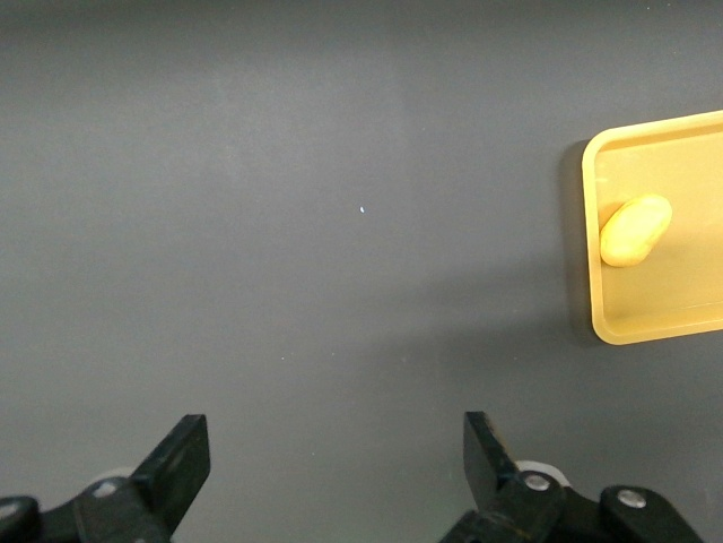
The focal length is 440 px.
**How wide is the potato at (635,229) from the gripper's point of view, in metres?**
0.05 metres

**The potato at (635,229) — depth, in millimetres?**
488 millimetres

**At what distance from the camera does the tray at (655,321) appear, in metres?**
0.55 metres

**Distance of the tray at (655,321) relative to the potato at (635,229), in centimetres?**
14 centimetres

